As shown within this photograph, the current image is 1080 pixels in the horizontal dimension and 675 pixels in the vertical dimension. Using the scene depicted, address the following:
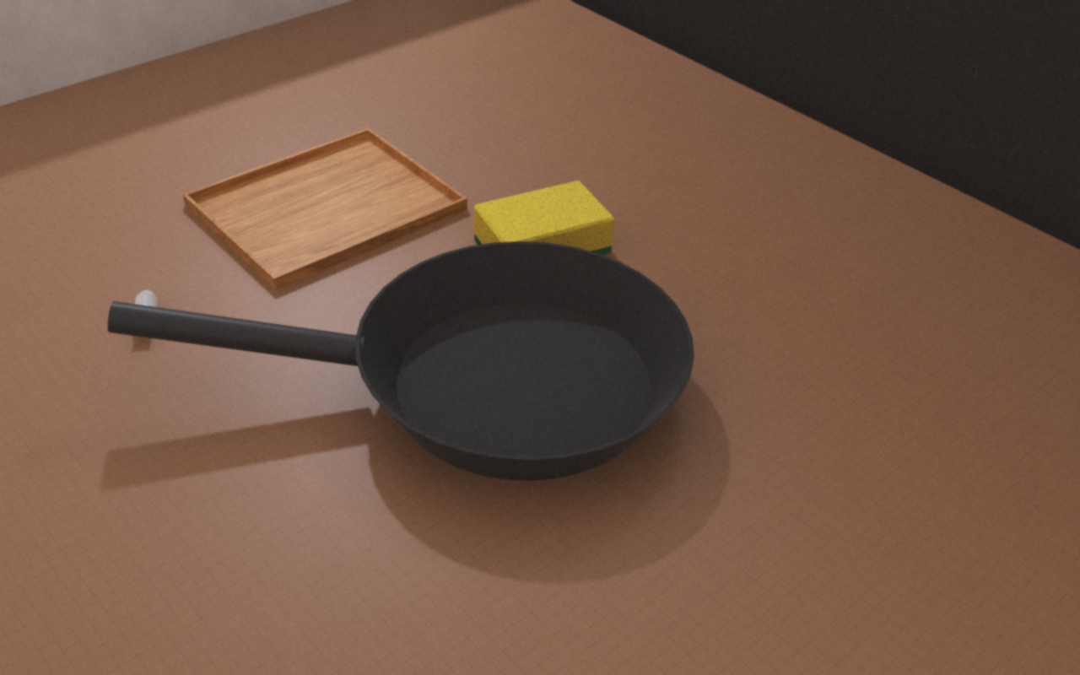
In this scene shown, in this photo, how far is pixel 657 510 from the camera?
0.756m

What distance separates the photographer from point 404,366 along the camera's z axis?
2.794ft

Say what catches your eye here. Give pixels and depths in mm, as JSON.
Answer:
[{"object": "sponge", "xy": [547, 218], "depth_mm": 951}, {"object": "pan", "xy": [491, 354], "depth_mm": 865}]

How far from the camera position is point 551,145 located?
43.84 inches

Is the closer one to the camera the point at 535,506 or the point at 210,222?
the point at 535,506

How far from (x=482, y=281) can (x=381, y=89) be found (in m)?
0.375

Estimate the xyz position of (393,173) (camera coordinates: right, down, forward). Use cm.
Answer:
(-13.5, -15.1, 106.0)

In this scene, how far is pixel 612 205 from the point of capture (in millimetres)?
1036

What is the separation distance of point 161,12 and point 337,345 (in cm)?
58.5

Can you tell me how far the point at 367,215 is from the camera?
100.5 cm

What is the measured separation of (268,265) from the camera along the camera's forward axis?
944 millimetres

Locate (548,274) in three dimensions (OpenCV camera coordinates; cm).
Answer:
(0.6, -5.0, 91.0)

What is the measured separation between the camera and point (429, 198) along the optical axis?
1029 mm

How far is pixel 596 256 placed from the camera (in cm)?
89.8

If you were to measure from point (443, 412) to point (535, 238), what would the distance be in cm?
18.8

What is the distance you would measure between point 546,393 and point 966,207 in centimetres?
47.0

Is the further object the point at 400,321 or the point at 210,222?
the point at 210,222

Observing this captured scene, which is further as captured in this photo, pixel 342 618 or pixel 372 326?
pixel 372 326
